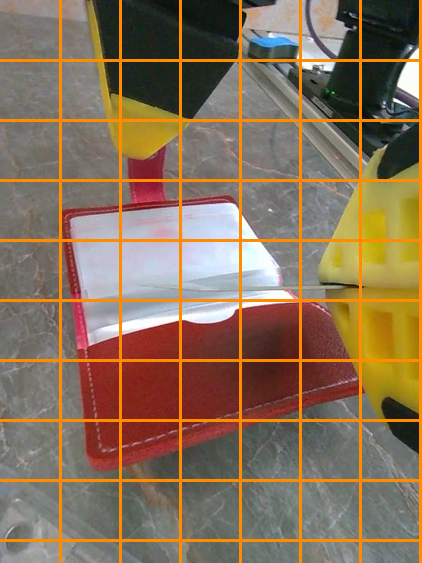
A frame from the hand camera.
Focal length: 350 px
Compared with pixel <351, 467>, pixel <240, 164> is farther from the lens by 13.8 centimeters.
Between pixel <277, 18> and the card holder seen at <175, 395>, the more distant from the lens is pixel <277, 18>.
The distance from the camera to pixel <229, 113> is 32.6 centimeters.
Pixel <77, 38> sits 40.9 centimeters from the camera.
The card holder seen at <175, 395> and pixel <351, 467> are 7.1 centimeters apart.
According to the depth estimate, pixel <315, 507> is 11.5 centimeters from the camera.
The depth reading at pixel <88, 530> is 10.2 centimeters.
